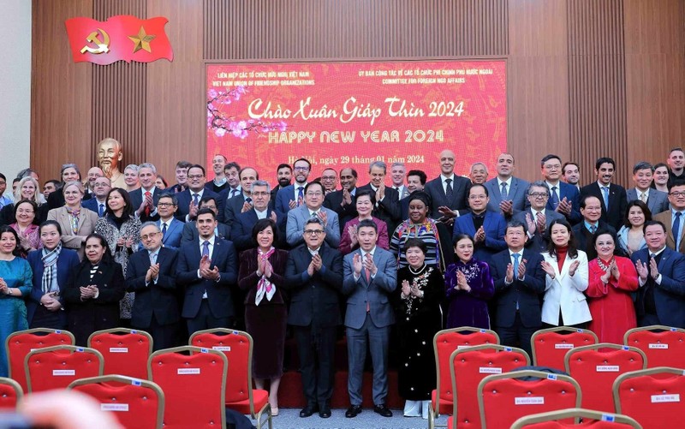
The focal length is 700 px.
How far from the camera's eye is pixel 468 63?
958 centimetres

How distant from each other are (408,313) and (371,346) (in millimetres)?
409

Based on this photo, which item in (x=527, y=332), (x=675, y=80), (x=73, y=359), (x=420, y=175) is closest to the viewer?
(x=73, y=359)

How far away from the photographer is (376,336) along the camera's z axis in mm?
5637

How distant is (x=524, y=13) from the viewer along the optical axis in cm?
959

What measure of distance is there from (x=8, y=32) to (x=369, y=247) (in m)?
6.60

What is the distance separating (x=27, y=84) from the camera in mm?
9859

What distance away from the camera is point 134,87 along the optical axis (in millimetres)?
9938

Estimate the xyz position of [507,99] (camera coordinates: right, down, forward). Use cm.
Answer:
(226, -157, 955)

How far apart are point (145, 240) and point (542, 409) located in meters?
3.78

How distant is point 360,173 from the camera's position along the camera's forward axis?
9.59 m

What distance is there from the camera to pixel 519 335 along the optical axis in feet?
18.1

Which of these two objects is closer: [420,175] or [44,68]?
[420,175]

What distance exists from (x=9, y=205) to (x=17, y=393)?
4.27 meters

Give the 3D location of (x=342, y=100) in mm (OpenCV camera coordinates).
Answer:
(-6, -1580, 9664)

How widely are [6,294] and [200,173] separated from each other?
2102 mm

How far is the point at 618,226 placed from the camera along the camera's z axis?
658 cm

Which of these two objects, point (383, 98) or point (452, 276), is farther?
point (383, 98)

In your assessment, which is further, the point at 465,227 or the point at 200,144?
the point at 200,144

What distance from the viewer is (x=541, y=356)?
13.9 feet

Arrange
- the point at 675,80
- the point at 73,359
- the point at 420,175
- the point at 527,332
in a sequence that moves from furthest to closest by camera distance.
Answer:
1. the point at 675,80
2. the point at 420,175
3. the point at 527,332
4. the point at 73,359

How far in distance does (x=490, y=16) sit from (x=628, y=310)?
5411 millimetres

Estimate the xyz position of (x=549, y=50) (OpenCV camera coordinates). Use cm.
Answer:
(284, -226, 957)
